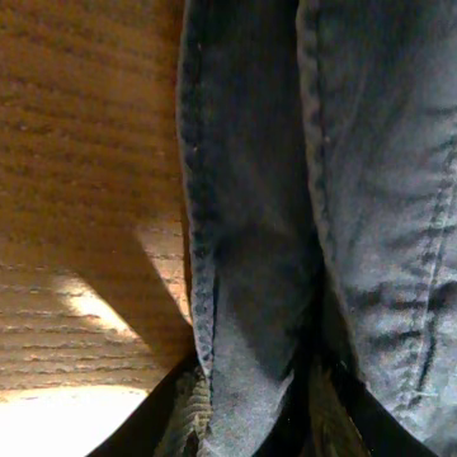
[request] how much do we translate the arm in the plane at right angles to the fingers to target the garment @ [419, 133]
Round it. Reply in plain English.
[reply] I'd say 0.03 m right and 0.05 m up.
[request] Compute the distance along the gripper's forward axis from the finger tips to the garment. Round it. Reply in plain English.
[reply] Roughly 0.01 m.
